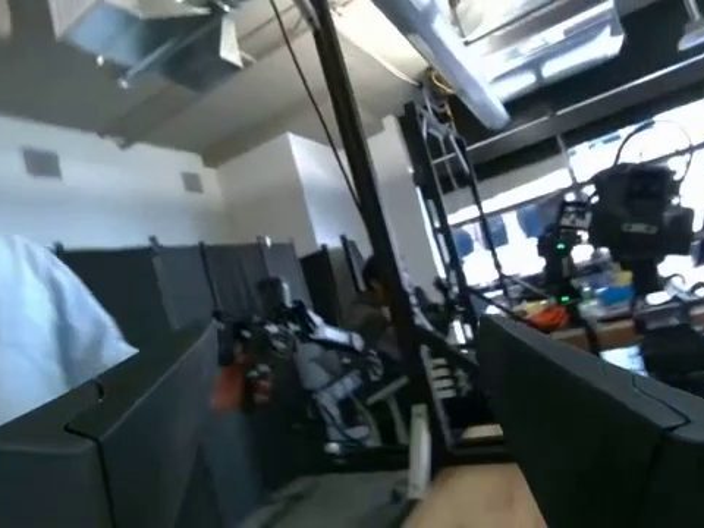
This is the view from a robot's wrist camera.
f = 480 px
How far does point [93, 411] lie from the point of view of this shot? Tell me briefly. In this image, the depth of point [93, 411] is roughly 0.06m.
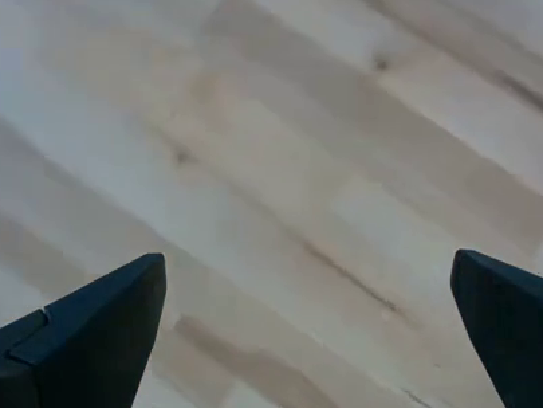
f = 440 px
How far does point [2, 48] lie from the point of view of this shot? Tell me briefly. In this image, the depth of point [2, 48] is roughly 0.25m.
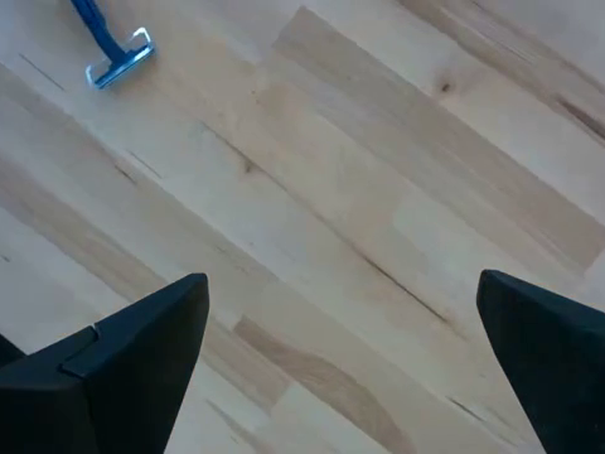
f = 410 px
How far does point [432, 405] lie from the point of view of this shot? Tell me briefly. In this image, the depth of point [432, 405] is roughly 0.24m.
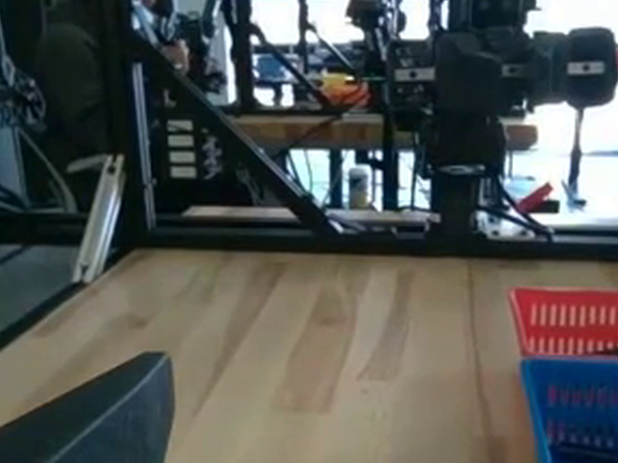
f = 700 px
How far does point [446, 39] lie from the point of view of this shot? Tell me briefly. In this image, the depth of point [446, 39] is roughly 0.56m.
